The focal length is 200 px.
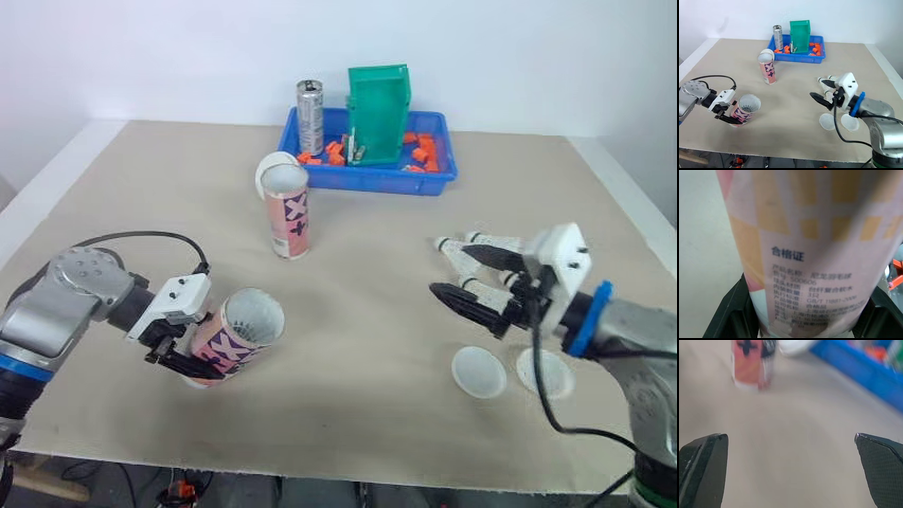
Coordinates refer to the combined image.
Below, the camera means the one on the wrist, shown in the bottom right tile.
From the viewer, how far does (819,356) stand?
41.4cm

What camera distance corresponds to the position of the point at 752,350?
0.273 metres

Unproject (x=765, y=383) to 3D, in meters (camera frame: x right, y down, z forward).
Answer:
(-0.042, -0.066, 0.323)

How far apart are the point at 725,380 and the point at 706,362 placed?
0.062 m

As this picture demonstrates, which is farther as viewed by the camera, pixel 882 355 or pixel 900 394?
pixel 882 355

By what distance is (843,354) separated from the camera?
37.3 centimetres

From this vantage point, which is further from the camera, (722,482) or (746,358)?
(746,358)

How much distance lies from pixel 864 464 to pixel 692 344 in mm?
397

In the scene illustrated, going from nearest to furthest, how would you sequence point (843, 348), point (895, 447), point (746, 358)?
1. point (895, 447)
2. point (746, 358)
3. point (843, 348)

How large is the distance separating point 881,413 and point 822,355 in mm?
164

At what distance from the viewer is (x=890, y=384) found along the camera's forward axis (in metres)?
0.330

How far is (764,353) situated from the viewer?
0.932 ft

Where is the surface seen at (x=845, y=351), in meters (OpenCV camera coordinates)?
(0.096, -0.130, 0.366)

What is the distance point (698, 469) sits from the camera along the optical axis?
0.062m

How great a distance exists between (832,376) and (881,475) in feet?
1.042

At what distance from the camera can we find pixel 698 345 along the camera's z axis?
1.230 ft

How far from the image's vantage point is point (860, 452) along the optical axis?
102mm

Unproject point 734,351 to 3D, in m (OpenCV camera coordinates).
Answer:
(-0.081, -0.104, 0.281)

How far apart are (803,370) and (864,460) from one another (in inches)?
11.84

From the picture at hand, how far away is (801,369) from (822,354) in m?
0.063

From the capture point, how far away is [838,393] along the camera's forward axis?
34.5 cm

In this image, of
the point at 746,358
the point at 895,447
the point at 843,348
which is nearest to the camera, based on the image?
the point at 895,447

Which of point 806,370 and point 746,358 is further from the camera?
point 806,370
